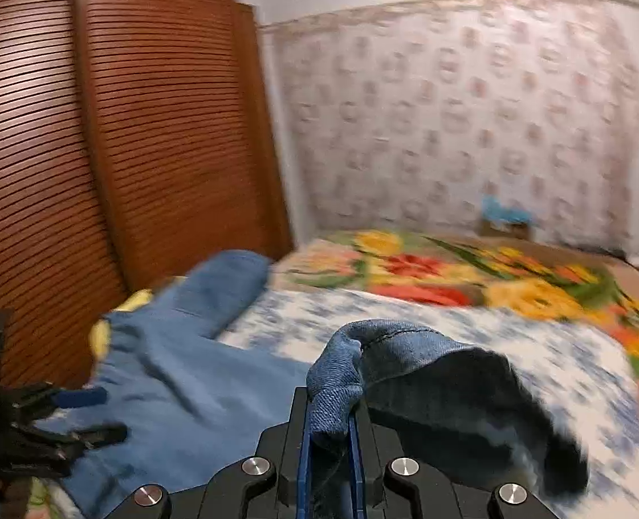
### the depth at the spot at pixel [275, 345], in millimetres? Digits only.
499

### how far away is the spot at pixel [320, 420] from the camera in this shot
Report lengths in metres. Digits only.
0.095

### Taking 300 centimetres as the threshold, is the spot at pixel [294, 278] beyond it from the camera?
No.

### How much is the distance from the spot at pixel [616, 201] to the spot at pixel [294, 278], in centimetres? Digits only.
186.9

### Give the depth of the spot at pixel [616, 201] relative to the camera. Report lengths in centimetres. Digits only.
153.9

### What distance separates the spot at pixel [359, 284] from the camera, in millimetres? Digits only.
1196

